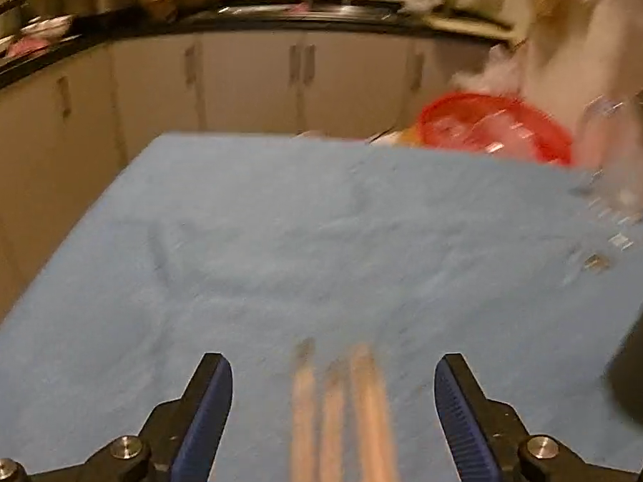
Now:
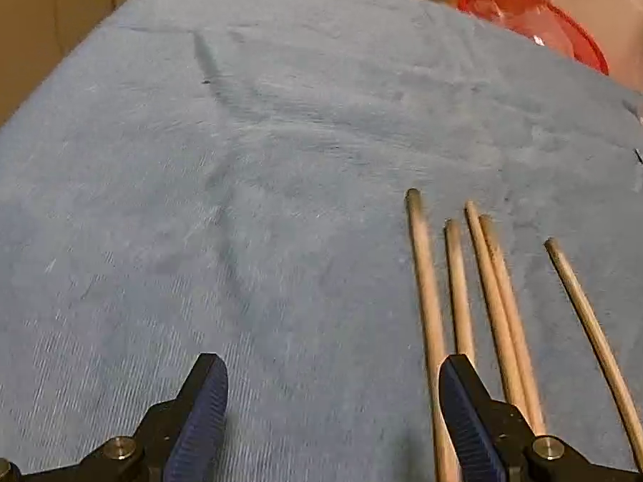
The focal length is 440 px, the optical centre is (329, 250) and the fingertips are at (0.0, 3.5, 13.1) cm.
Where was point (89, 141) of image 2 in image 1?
[69, 324]
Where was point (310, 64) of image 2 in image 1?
[241, 237]
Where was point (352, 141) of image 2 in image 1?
[264, 306]
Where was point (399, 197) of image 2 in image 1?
[294, 349]
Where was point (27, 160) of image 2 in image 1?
[28, 337]
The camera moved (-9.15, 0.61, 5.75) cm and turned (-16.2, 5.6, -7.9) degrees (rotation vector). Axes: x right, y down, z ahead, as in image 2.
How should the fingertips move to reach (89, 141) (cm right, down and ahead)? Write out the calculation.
In image 1: (69, 324)
Lens distortion: too large to triangulate
Estimated depth ≈ 20.4 cm
Right of the camera ≈ -12.7 cm
Down from the camera ≈ -5.8 cm
From the fingertips = (right, down, depth) − fingertips = (-12.7, -5.8, 20.4) − (0.0, 3.5, 13.1) = (-12.7, -9.3, 7.3) cm
Between the fingers? no
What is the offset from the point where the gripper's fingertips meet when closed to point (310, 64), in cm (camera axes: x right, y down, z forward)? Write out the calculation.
In image 1: (241, 237)
Lens distortion: small
Corrected for the turn = (241, 237) rotated by (16.2, -5.6, 7.9) degrees = (201, 90)
Parallax in x = 201 − 310 = -109 px
Pixels from centre = 201 − 329 = -128 px
Depth = (focal length × move right − pixels from centre × move ahead) / parallax = (440 × (-9.15) − (-128) × 5.75) / (-109) = (-4026 − (-736)) / (-109) = -3290 / (-109) = 30.2 cm
Right of the camera ≈ -1.4 cm
Down from the camera ≈ -13.7 cm
From the fingertips = (right, down, depth) − fingertips = (-1.4, -13.7, 30.2) − (0.0, 3.5, 13.1) = (-1.4, -17.2, 17.1) cm
Between the fingers? no
